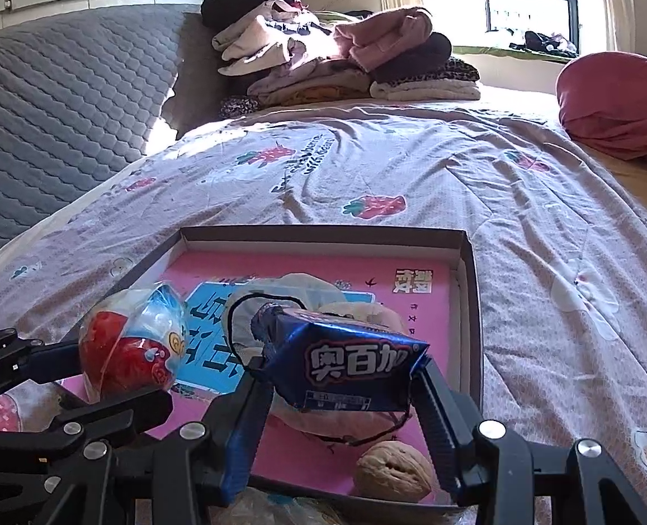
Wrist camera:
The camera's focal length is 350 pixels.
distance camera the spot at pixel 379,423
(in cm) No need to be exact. 15
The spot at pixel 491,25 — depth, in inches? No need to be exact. 93
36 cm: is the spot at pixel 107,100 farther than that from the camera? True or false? true
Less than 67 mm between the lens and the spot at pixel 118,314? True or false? false
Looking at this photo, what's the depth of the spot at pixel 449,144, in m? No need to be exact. 0.53
